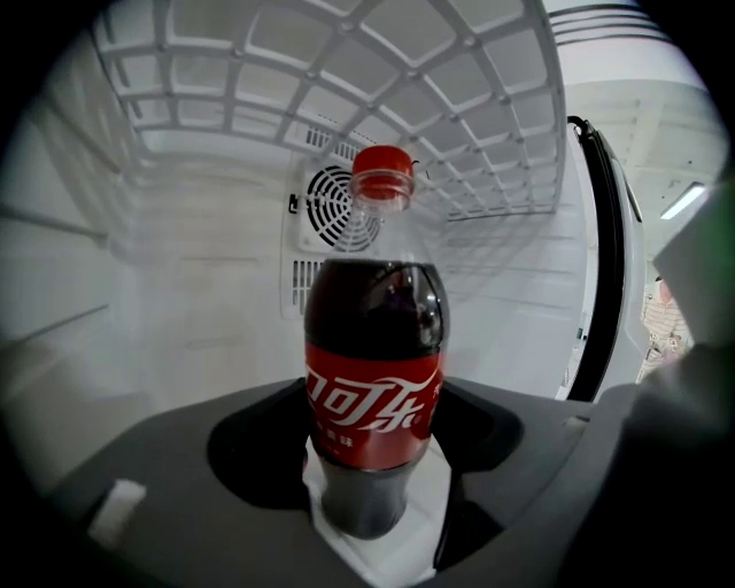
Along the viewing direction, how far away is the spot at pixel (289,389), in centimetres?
About 5.8 centimetres.
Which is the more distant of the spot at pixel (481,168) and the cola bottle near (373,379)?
The spot at pixel (481,168).
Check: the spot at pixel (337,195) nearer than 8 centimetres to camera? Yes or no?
No.
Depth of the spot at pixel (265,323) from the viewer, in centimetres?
About 12.4 centimetres.
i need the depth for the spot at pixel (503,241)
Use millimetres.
About 188 millimetres.
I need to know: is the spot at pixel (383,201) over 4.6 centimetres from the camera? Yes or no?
Yes.
